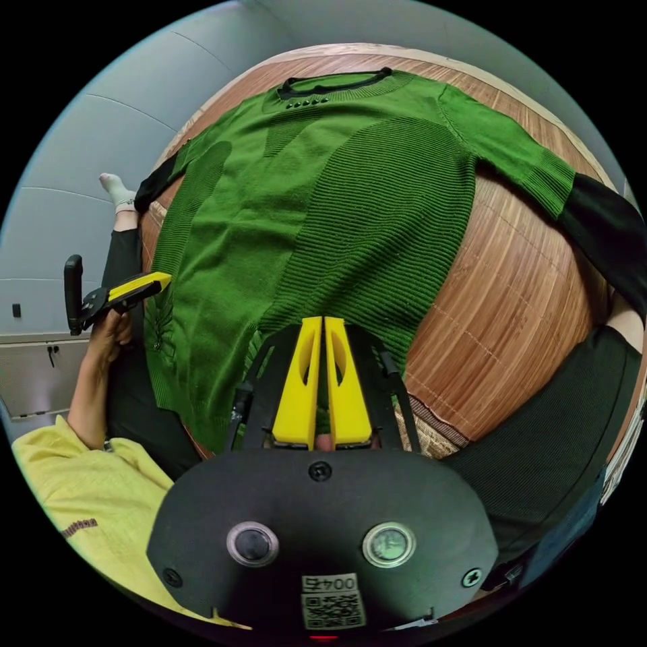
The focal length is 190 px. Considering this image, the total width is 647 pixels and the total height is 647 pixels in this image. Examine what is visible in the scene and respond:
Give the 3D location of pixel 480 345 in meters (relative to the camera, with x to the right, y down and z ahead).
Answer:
(0.159, 0.017, 0.155)

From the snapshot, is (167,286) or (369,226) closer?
(369,226)

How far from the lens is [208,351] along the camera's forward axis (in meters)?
0.24

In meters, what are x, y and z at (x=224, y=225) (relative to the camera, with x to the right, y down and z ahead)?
(-0.152, -0.154, 0.234)

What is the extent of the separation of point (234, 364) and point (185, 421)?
273 millimetres

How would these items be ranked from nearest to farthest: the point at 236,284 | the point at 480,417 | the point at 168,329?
the point at 480,417, the point at 236,284, the point at 168,329

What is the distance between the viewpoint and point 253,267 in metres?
0.22

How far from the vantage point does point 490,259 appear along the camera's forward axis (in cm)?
14.6

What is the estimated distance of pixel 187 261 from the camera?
0.26 meters

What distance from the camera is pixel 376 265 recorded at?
6.91 inches

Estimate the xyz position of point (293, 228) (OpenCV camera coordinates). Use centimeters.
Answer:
(-3.9, -12.0, 20.5)

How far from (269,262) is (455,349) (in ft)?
0.75

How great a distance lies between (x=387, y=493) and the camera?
0.129 ft

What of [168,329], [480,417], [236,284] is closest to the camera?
[480,417]

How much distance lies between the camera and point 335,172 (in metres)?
0.19

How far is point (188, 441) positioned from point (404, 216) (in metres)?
0.60

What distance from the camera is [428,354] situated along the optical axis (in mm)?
173

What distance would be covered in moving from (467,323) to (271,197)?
27.9 centimetres

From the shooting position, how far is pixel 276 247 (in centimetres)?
21.1

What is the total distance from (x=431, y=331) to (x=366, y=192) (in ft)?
0.54

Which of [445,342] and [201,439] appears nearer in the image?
[445,342]

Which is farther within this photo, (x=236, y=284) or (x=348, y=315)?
(x=236, y=284)

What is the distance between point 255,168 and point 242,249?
150 millimetres
